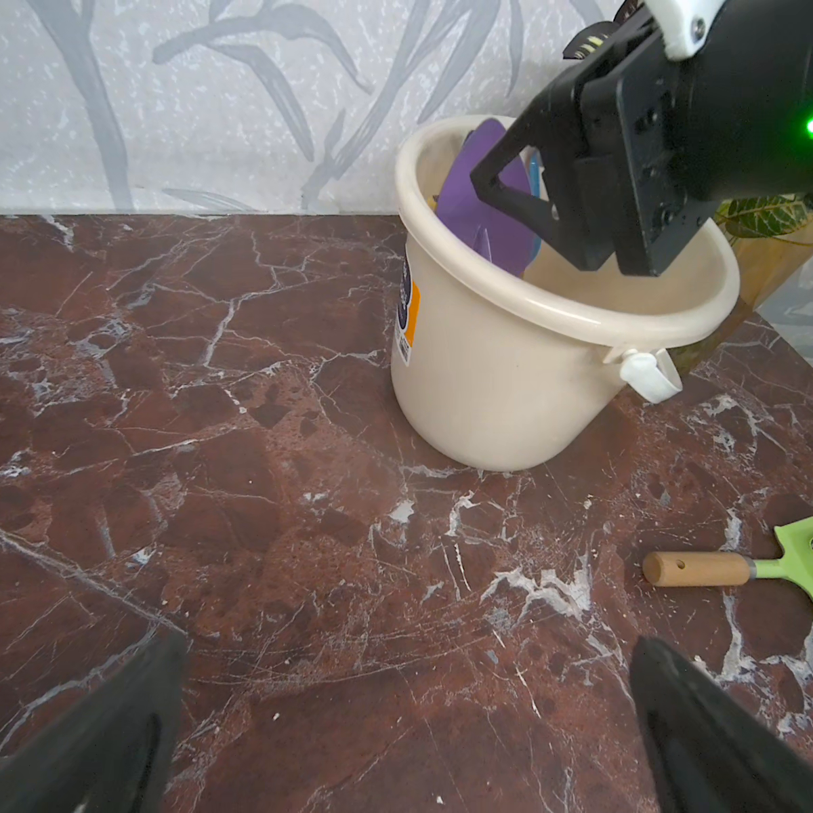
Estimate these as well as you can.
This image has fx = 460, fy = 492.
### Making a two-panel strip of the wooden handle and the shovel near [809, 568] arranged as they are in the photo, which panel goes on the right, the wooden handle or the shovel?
the shovel

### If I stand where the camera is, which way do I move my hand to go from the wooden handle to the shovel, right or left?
right

